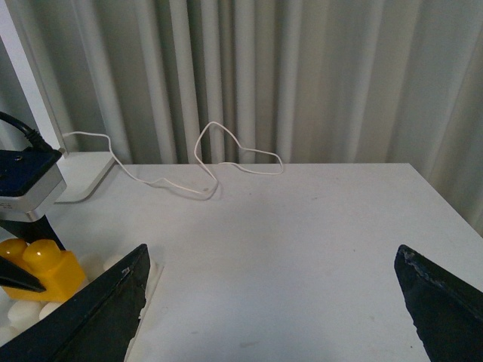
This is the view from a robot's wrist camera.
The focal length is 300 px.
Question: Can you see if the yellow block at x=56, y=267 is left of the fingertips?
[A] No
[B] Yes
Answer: [B] Yes

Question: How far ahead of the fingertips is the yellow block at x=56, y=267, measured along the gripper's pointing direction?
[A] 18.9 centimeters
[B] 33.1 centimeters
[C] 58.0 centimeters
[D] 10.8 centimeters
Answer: [D] 10.8 centimeters

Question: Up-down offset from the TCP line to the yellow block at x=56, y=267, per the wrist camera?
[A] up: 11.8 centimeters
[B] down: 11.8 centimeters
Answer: [B] down: 11.8 centimeters

